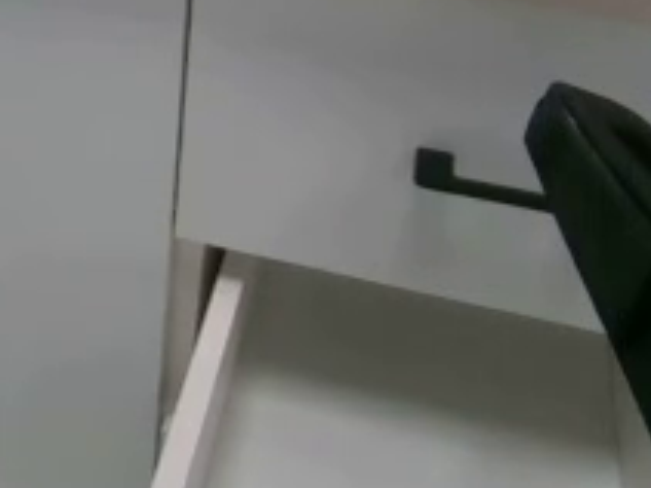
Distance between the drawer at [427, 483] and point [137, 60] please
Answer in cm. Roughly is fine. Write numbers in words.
Thirty-eight centimetres.
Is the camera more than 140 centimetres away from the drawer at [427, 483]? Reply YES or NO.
NO.
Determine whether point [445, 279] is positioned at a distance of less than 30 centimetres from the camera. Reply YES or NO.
NO.
